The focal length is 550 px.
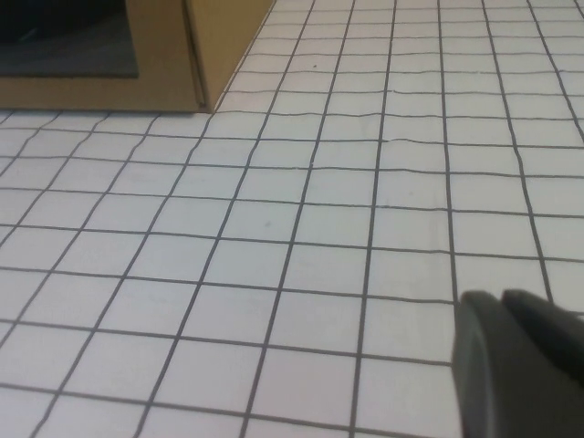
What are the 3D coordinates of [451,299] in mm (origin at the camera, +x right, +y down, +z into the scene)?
(89, 40, 295)

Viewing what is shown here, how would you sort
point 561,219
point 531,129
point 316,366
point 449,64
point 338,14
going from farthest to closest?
point 338,14 > point 449,64 > point 531,129 > point 561,219 > point 316,366

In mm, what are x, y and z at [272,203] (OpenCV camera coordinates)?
(-8, -14, 370)

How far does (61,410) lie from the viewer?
10.41 inches

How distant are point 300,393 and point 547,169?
0.772 ft

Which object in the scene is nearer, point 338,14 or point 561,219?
point 561,219

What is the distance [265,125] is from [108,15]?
14.4cm

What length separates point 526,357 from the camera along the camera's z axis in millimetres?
76

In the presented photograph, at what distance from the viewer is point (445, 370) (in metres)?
0.263

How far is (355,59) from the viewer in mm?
525

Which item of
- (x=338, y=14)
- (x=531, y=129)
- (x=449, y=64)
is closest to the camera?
(x=531, y=129)

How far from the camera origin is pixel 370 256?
1.064 ft

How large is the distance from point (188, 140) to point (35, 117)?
15.5 cm

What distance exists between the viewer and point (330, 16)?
609 millimetres

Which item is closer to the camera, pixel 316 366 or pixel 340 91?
pixel 316 366

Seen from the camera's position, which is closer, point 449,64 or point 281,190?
point 281,190

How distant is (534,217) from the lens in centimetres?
34.0

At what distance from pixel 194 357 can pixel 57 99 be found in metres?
0.307

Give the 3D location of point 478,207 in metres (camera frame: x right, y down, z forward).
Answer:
(0.122, -0.011, 0.350)

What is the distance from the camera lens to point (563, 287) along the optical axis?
0.297 metres

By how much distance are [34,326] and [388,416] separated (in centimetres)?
19.5

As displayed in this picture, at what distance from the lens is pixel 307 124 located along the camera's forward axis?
44.3cm

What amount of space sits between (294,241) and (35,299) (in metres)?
0.155
